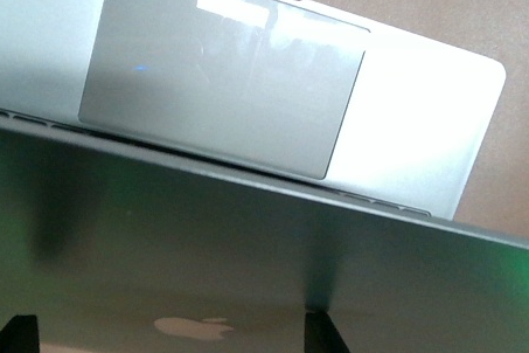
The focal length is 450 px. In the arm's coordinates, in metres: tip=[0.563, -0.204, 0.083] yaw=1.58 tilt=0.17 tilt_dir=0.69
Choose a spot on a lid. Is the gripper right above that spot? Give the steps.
Lid: pixel (175, 241)
Where the gripper would land: (173, 318)
Error right in the image ≈ -0.001 m
Error up in the image ≈ 0.051 m
Image right, in the arm's axes = (cos(yaw), sin(yaw)) = (cos(1.58), sin(1.58)) = (-0.009, 1.000)
Image up, in the arm's axes = (-sin(yaw), cos(yaw)) = (-1.000, -0.009)
Move = error right × image right + error up × image up = -0.001 × (-0.009, 1.000) + 0.051 × (-1.000, -0.009) = (-0.051, -0.001) m
Target = tip + move = (0.563, -0.204) + (-0.051, -0.001) = (0.512, -0.205) m
Distance to move = √((-0.051)² + (-0.001)²) = 0.051 m
Lined up (within 0.02 m)? 0.051 ≥ 0.02, so no
